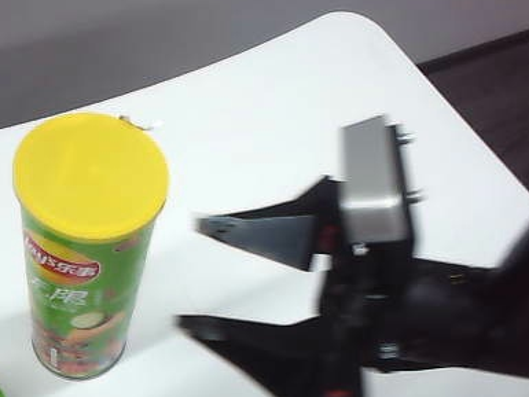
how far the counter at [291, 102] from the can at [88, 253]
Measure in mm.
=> 400mm
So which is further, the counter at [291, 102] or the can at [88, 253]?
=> The counter
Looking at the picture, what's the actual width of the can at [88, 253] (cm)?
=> 6.1cm
